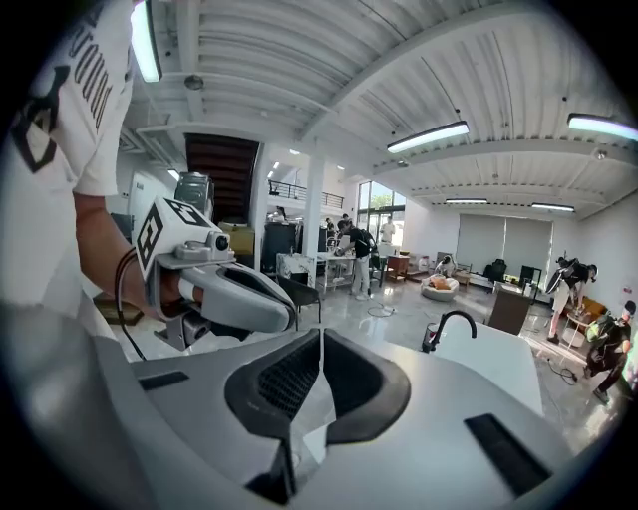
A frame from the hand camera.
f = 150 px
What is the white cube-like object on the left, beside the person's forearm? a cube with black-and-white marker patterns
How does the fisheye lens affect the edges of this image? The corners are dark and the scene looks curved towards the edges.
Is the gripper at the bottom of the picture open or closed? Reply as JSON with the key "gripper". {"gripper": "closed"}
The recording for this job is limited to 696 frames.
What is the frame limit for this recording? 696 frames
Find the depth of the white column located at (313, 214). 2.65 m
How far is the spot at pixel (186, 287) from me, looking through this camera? 0.11 m
